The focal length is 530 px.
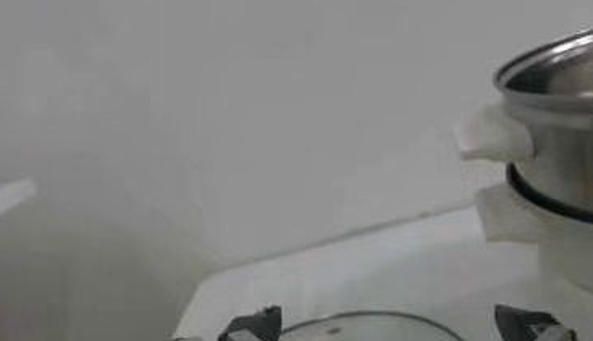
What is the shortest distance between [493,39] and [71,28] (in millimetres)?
518

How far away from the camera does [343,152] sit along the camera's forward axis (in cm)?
70.3

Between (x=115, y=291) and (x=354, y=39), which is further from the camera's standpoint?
(x=115, y=291)

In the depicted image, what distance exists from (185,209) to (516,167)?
48.1 centimetres

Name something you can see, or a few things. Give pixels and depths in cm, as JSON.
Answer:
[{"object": "cover", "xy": [357, 333], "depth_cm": 50.1}]

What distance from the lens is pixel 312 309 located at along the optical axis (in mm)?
576

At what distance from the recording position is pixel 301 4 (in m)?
0.656

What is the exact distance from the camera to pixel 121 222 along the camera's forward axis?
74.8 cm

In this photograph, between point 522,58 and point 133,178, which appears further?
point 133,178

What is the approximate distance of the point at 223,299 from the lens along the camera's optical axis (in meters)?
0.665

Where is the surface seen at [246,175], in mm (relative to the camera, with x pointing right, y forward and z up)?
(-64, 720, -7)

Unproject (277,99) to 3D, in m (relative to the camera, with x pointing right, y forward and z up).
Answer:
(-0.023, 0.690, 0.090)

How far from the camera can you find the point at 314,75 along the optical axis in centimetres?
67.8

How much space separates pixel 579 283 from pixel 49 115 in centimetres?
64.6

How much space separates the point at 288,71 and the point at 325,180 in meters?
0.149

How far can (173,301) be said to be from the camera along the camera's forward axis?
0.777 metres

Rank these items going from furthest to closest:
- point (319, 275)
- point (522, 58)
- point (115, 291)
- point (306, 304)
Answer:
point (115, 291)
point (319, 275)
point (306, 304)
point (522, 58)

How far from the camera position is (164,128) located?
709mm
